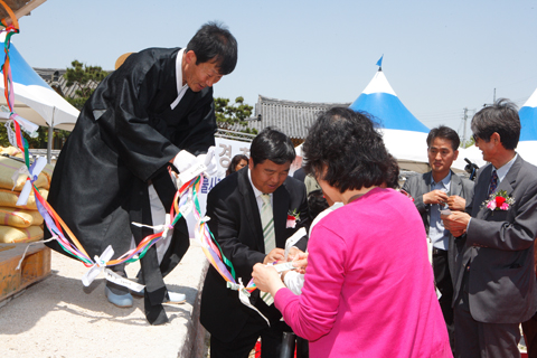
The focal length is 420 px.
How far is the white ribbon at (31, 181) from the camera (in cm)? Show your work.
Edges: (42, 156), (17, 206)
True span ≈ 29.7 cm
Span in pixels = √((42 - 17)² + (206 - 156)²) = 56 px
Depth = focal length · true span / span in pixels = 420 · 29.7 / 56 = 222.8 cm
